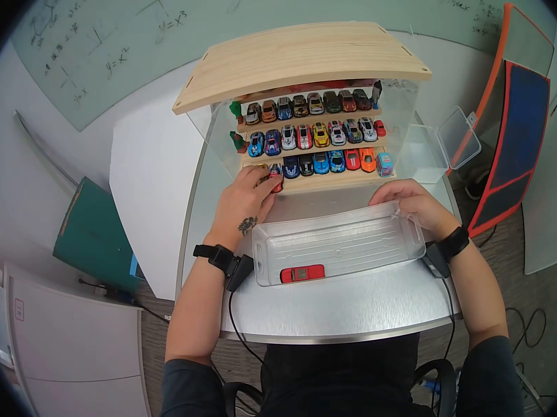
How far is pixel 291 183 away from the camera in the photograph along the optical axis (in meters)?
0.42

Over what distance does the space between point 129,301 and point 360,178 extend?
1.58 metres

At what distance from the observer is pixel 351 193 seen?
40.0 cm

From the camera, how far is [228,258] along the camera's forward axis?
0.34 meters

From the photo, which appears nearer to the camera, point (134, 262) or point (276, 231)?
point (276, 231)

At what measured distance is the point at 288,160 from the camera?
42.8 cm

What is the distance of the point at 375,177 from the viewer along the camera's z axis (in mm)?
390

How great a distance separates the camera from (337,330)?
0.30 meters

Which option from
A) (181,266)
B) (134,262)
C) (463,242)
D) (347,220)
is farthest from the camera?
(134,262)

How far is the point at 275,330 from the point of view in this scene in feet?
1.06

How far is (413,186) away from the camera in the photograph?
0.30 m

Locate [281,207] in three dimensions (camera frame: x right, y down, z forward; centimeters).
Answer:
(0.7, -0.2, 42.0)

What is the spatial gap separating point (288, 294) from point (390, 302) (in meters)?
0.18

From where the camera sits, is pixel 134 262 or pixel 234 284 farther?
pixel 134 262

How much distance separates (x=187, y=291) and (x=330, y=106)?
420 mm

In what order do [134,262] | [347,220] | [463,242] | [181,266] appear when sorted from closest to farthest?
[463,242] < [347,220] < [181,266] < [134,262]

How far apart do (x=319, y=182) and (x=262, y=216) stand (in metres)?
0.13

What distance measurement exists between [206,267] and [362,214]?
0.944 ft

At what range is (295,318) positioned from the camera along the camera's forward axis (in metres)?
0.33

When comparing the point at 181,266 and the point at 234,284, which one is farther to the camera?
the point at 181,266

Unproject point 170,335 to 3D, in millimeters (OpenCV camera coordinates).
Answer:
(-185, 213, 282)

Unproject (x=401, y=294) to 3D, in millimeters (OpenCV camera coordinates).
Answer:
(207, 147, 297)

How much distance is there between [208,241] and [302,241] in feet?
0.54
